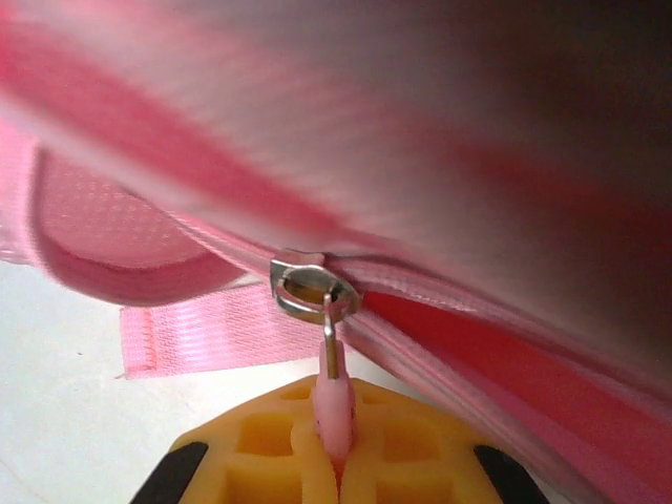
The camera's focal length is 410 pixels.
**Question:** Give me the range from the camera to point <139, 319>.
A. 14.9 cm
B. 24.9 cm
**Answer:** A

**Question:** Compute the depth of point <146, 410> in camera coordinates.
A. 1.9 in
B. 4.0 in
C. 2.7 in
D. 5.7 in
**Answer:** D

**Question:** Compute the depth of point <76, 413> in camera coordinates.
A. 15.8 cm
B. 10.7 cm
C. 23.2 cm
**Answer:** A

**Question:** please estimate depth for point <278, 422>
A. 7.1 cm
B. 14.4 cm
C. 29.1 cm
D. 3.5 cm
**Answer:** A

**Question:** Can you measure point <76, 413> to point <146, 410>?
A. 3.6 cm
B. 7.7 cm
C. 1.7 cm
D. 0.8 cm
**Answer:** A

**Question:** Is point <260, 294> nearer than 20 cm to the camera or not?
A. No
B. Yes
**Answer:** B

